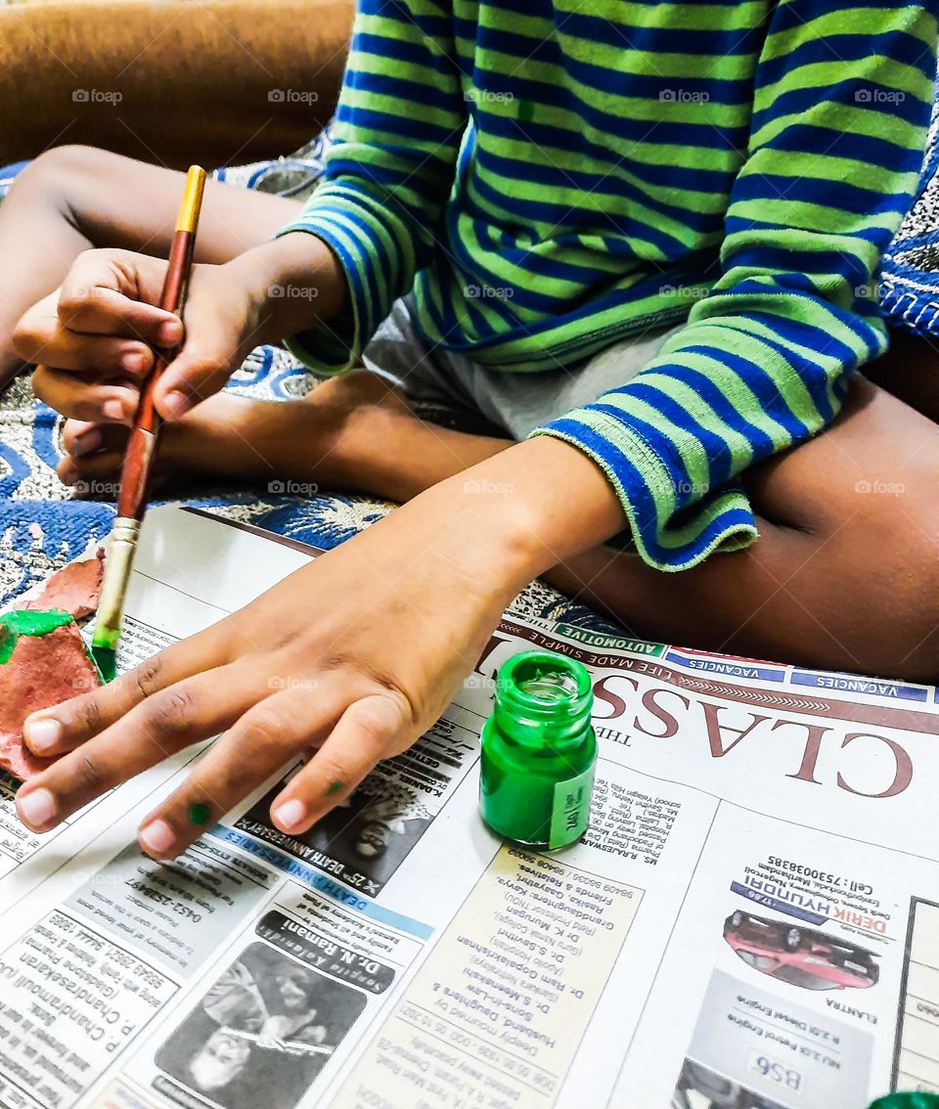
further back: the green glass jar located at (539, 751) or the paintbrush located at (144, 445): paintbrush
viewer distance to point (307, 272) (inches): 16.0
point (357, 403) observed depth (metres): 0.439
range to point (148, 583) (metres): 0.354
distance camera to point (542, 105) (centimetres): 39.5
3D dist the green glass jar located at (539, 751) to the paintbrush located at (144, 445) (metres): 0.159
